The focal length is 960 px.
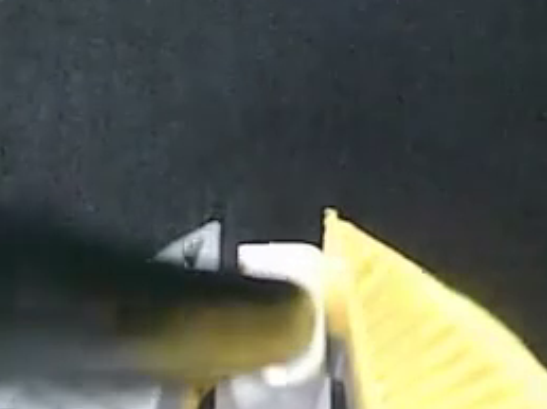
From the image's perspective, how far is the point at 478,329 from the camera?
10.8 centimetres

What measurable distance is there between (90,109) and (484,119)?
0.081m

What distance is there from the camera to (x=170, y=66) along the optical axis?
18.5 cm

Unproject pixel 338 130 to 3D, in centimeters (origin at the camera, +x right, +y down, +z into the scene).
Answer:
(1.3, -1.5, 19.0)

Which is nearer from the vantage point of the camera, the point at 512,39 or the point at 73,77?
the point at 73,77

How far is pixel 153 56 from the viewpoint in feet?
0.608

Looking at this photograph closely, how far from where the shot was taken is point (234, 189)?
0.591 feet

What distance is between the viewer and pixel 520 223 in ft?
0.635

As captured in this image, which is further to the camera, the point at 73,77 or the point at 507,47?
the point at 507,47

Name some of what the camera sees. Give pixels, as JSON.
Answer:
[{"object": "small white plug", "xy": [268, 384]}]

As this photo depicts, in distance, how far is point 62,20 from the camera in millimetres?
183

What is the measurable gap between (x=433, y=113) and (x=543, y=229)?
0.032 metres

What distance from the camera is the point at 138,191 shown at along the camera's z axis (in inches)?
6.90

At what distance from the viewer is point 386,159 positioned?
0.191 m

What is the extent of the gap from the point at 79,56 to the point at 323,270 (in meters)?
0.080

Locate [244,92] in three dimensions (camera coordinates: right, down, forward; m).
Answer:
(-0.006, -0.022, 0.188)

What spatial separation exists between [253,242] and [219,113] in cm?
2.6
